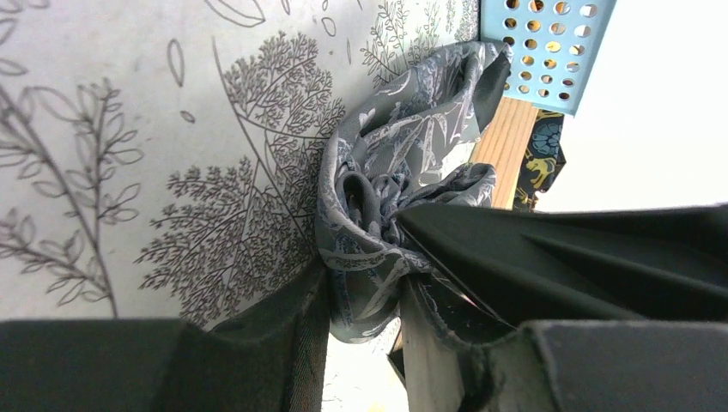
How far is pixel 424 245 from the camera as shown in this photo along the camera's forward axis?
0.106 m

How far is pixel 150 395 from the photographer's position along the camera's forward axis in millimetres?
31

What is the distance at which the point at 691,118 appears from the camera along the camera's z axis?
0.498 m

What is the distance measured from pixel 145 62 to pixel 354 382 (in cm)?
23.3

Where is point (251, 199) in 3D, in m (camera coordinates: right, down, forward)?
(-0.034, -0.003, 0.108)

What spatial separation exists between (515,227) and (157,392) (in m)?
0.095

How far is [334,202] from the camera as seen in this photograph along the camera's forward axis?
113 millimetres

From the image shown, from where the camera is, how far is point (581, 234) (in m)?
0.102

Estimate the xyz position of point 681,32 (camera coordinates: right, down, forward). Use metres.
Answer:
(0.359, -0.204, 0.420)

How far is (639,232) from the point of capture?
9.9 cm

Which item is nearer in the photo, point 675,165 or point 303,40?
point 303,40

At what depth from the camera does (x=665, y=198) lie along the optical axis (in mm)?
643

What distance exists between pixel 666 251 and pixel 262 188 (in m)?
0.110

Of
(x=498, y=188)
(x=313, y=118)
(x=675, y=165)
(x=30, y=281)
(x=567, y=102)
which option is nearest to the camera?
(x=30, y=281)

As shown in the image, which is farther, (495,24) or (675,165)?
(675,165)

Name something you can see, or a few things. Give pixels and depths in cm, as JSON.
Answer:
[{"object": "light-blue basket", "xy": [549, 73], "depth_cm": 27.3}]

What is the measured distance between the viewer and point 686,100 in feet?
1.582

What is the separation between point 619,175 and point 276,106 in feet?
2.349
